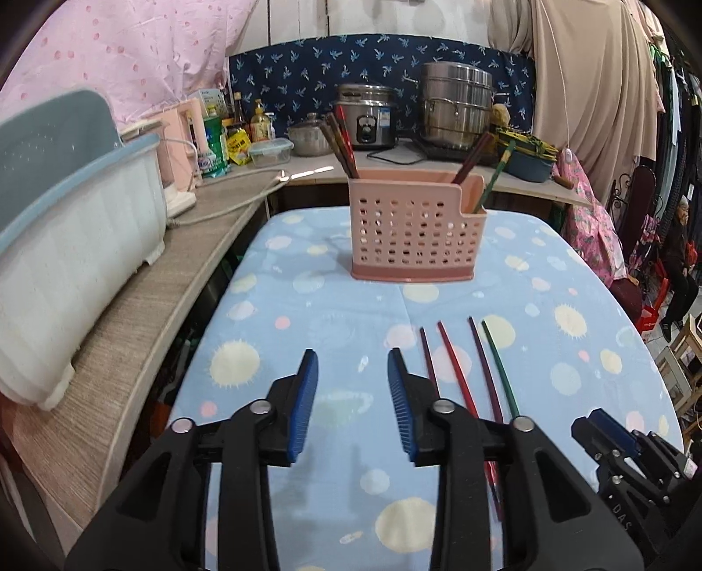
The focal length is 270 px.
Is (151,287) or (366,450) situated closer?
(366,450)

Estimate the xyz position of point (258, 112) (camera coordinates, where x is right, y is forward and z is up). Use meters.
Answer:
(-0.375, 0.879, 0.691)

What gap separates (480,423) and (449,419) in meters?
0.011

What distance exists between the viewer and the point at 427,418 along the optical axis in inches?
2.90

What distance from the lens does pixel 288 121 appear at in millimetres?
1094

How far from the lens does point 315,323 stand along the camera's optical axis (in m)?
0.324

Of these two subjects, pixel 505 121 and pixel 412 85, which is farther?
pixel 412 85

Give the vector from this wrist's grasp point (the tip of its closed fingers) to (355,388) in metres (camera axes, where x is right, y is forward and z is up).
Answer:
(0.004, 0.125, -0.068)

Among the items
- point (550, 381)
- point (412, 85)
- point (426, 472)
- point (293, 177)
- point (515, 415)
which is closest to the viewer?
point (426, 472)

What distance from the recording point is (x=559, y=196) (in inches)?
25.66

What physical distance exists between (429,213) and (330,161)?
598 mm

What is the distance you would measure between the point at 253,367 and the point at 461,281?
0.302 m

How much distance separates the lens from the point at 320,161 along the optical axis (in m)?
0.802

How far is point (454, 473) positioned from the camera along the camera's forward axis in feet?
0.161

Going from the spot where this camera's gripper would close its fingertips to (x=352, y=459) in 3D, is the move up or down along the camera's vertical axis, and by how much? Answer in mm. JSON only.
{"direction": "down", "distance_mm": 116}

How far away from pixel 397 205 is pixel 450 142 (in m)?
0.687

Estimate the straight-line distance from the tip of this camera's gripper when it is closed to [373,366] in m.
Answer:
0.154

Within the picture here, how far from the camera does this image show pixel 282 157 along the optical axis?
78.0 centimetres

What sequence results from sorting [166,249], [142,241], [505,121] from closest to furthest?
[142,241] < [166,249] < [505,121]

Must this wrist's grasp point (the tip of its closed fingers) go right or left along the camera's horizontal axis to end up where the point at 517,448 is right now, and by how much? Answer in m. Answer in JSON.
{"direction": "right", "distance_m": 0.045}

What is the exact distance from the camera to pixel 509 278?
374 millimetres

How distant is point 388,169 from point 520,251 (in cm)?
29.8

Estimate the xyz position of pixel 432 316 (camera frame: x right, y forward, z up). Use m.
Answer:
(0.101, 0.324, -0.040)

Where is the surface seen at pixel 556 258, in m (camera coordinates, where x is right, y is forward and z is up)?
(0.403, 0.416, 0.051)

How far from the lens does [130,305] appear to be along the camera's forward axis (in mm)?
258

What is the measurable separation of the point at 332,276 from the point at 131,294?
296 millimetres

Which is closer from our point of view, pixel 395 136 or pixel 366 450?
pixel 366 450
